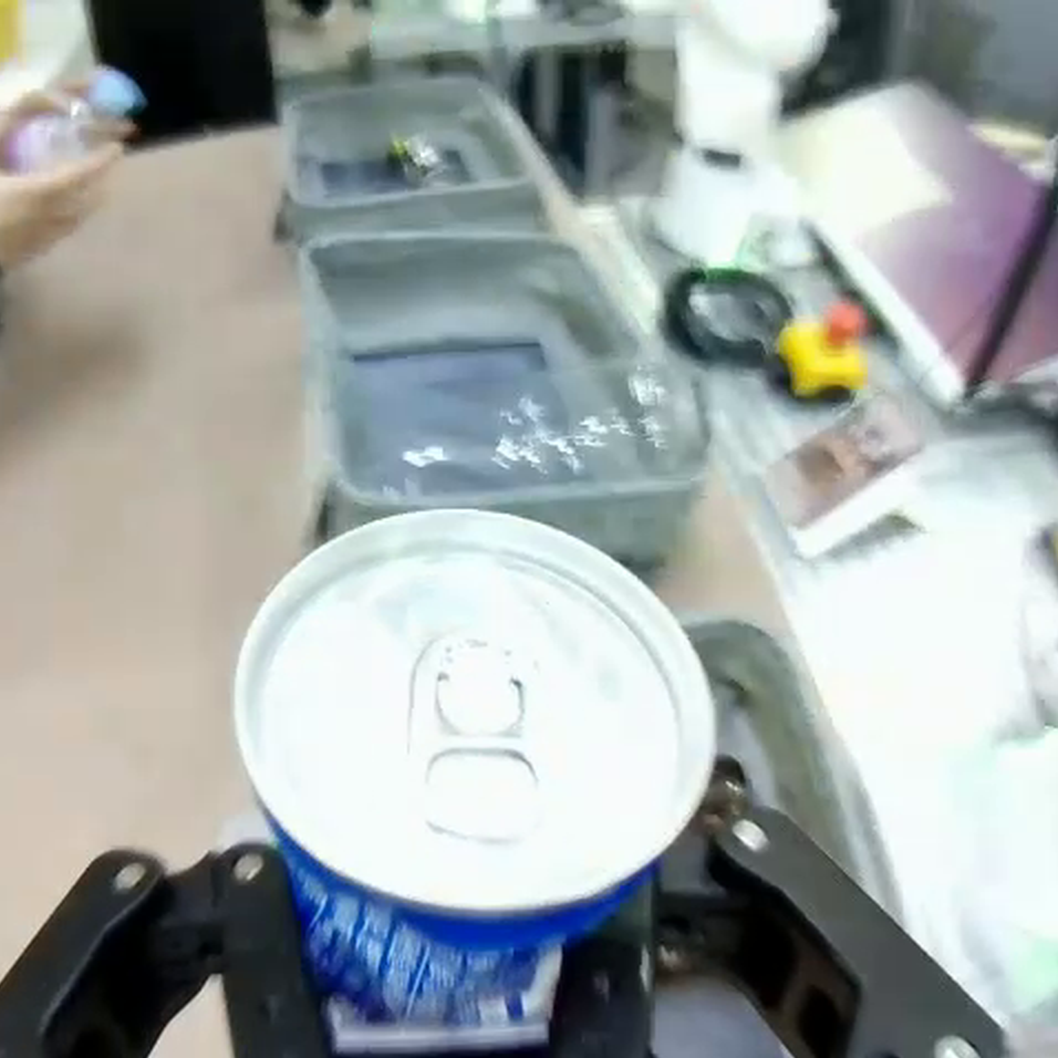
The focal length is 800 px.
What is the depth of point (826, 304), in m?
0.86
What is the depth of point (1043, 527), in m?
0.65
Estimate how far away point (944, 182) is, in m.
0.85
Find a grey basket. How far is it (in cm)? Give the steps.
Pixel: (600, 459)
Opposite edges: (311, 376), (703, 410)
Size in the image = √((703 - 311)² + (410 - 376)²) = 393 px
Physical size ≈ 22.1 cm
Depth = focal length · physical size / size in the image = 800 · 22.1 / 393 = 45.0 cm
